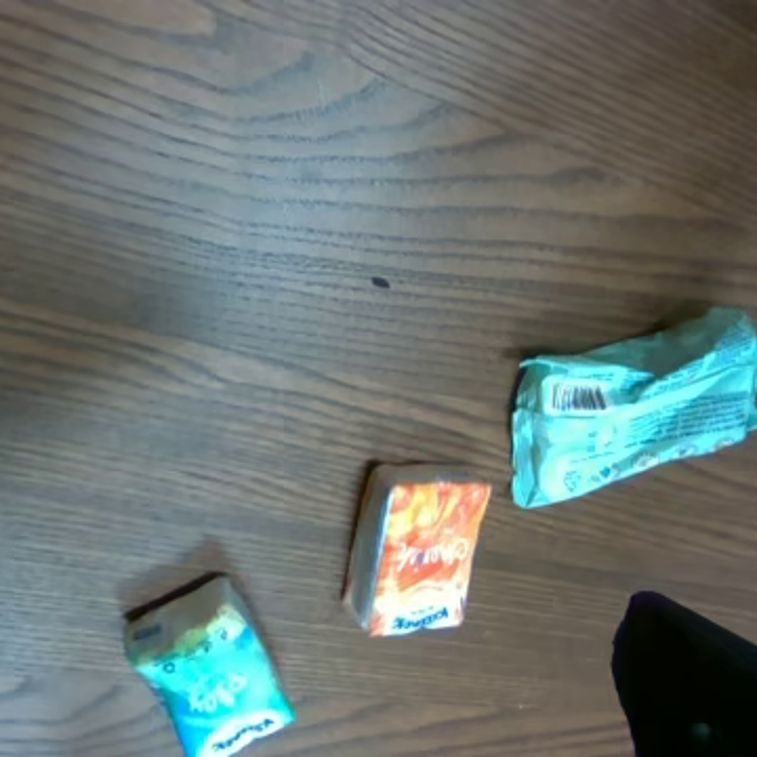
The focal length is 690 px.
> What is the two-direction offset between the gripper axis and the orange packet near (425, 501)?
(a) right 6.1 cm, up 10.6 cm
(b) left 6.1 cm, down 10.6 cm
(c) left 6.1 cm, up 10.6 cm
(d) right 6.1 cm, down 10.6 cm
(d)
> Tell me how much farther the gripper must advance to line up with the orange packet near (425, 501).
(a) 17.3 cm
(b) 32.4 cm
(a)
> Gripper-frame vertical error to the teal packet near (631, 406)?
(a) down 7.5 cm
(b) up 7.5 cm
(a)
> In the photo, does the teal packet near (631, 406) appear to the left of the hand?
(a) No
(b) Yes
(a)
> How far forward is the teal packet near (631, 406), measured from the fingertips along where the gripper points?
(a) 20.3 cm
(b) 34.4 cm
(a)
